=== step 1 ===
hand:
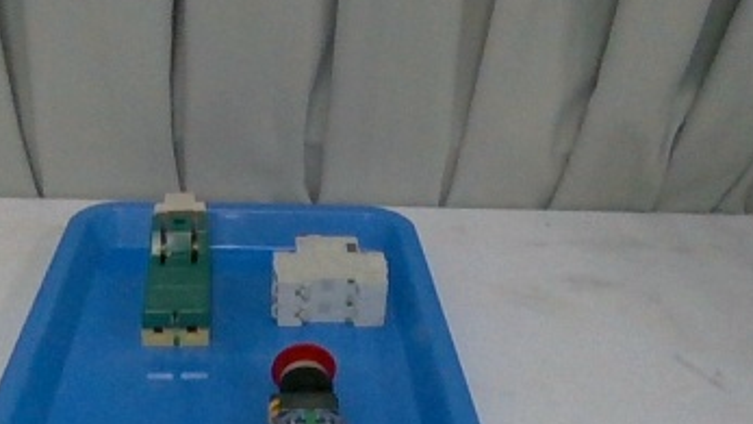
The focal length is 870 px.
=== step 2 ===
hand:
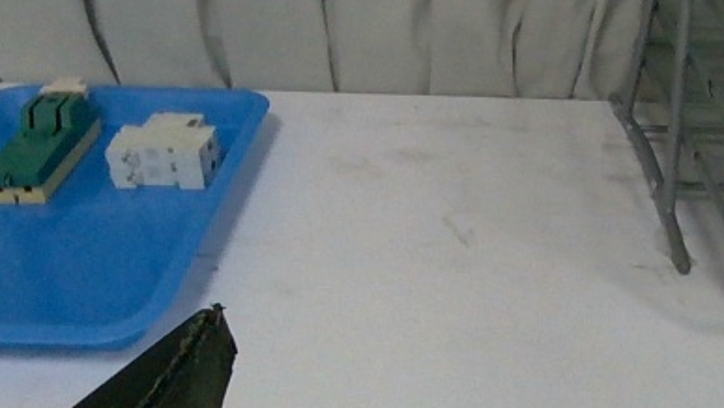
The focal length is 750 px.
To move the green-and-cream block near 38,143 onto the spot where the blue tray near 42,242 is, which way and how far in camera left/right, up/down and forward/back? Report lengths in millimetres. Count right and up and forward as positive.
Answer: [31, -72, -50]
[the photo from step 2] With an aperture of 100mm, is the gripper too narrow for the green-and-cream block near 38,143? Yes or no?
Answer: No.
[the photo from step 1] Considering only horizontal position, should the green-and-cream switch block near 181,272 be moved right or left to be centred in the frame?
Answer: right
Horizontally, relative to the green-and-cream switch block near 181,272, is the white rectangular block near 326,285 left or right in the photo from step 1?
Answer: right
